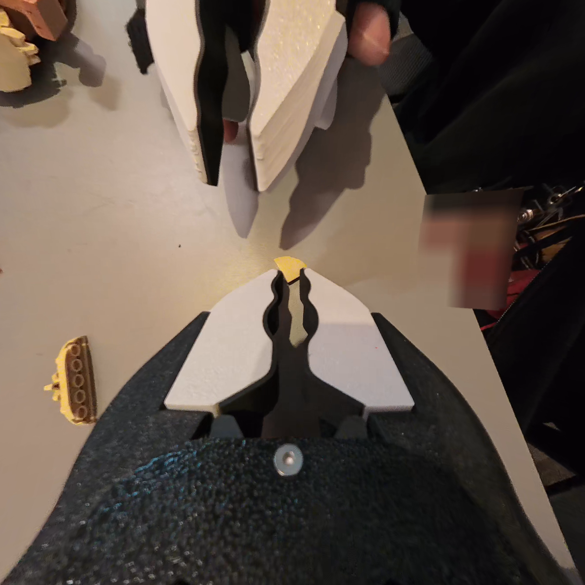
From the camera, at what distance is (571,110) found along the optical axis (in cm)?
12.8

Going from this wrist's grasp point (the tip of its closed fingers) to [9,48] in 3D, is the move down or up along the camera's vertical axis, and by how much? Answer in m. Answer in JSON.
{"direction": "up", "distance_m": 0.127}

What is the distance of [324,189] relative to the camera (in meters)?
0.160

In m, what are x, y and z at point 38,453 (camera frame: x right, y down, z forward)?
(-0.134, 0.085, 0.129)

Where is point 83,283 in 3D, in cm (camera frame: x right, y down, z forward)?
(-12.3, -0.5, 14.5)

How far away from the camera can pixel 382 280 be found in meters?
0.151

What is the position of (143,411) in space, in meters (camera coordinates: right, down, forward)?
(-0.037, 0.030, 0.061)

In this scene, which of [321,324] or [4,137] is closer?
[321,324]

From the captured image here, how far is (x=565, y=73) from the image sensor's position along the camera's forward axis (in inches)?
5.04

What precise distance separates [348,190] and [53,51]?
224 millimetres

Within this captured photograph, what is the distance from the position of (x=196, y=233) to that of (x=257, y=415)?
118 millimetres

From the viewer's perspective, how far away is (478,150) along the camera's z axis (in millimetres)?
158

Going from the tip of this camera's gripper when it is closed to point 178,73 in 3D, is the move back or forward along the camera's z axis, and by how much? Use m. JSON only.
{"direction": "back", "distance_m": 0.055}

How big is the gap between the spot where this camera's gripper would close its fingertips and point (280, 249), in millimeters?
19

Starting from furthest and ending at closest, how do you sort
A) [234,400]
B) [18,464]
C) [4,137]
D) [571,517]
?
[571,517], [4,137], [18,464], [234,400]

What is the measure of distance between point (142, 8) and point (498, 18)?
0.203 metres

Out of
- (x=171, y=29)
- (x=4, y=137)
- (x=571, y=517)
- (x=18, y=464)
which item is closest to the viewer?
(x=171, y=29)

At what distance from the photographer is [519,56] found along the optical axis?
0.487 feet

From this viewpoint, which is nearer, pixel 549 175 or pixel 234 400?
pixel 234 400

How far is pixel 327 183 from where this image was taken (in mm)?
160

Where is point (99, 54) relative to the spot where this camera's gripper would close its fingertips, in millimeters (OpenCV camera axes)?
(-133, -154, 27)

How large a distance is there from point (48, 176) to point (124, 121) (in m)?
0.058

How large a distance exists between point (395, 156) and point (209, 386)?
17.8 cm

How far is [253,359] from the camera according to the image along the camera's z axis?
0.246 feet

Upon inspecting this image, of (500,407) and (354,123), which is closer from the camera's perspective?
(500,407)

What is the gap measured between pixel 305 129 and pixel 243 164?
86 millimetres

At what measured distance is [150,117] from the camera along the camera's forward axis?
0.164 meters
